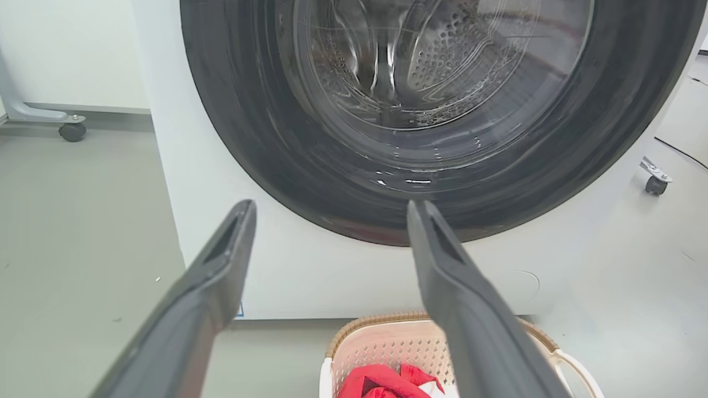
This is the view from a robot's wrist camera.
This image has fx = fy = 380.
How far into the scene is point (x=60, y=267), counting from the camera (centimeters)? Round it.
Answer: It's about 67 cm away.
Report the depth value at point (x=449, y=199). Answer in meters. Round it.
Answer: Depth: 0.46 m.
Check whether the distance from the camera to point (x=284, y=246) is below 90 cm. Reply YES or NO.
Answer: YES.
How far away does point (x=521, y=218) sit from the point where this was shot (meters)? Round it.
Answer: 0.47 m or so.
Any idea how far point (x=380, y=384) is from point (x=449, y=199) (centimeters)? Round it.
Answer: About 23 cm, straight-line.
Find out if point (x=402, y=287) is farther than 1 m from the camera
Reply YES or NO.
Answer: NO.
